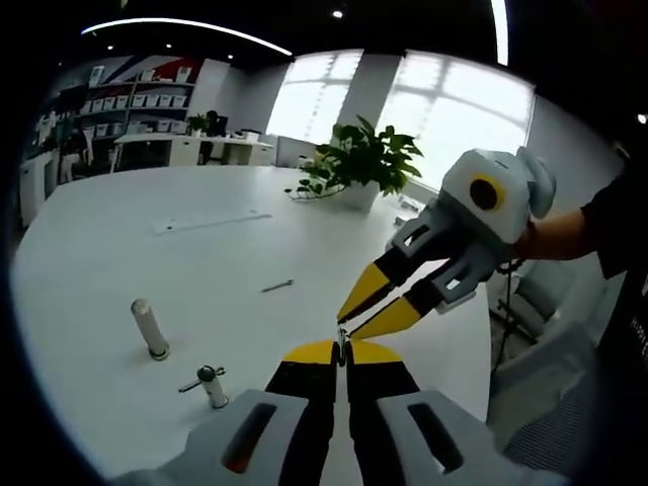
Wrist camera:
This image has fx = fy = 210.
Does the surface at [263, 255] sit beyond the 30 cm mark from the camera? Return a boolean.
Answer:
true
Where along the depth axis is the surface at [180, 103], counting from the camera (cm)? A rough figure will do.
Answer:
approximately 302 cm
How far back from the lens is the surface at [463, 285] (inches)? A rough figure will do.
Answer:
approximately 5 in
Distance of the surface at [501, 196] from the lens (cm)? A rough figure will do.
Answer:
approximately 10 cm
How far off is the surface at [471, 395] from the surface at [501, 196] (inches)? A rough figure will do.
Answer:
approximately 10 in
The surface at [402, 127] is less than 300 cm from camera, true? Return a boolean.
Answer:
true
